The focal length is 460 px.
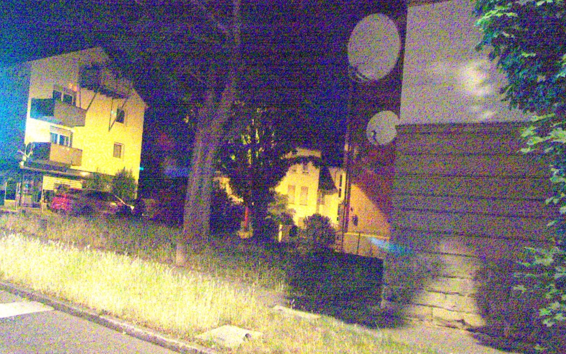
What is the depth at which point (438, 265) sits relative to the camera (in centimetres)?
714

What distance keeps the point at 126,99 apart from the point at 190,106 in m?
14.9

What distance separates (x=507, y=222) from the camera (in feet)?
22.7

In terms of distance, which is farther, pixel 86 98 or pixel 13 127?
pixel 86 98

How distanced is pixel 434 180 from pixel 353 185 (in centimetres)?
1547

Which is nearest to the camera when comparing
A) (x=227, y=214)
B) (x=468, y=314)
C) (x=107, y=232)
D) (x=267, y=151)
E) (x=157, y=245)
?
(x=468, y=314)

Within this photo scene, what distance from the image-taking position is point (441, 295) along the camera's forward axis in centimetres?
707

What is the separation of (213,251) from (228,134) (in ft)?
9.98

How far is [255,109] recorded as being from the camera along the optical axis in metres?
13.3

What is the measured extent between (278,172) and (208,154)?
32.7 feet

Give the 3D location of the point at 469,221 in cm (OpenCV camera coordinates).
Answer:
(271, 64, 710)

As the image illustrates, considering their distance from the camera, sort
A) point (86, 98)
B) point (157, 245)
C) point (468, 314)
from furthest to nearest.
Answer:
point (86, 98) > point (157, 245) > point (468, 314)

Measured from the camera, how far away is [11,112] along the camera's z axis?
2848cm

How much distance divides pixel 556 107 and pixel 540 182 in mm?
2772

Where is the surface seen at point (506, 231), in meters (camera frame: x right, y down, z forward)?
(3.14, 0.75, 6.91)

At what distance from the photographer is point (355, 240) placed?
22.0 metres

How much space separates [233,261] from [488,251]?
216 inches

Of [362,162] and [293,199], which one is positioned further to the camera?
[293,199]

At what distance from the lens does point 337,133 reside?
51456 mm

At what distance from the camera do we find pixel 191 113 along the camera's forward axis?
74.0 ft

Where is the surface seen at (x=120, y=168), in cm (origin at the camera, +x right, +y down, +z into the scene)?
(-1290, -66, 3532)

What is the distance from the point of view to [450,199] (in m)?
7.24

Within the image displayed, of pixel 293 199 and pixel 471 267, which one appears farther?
pixel 293 199
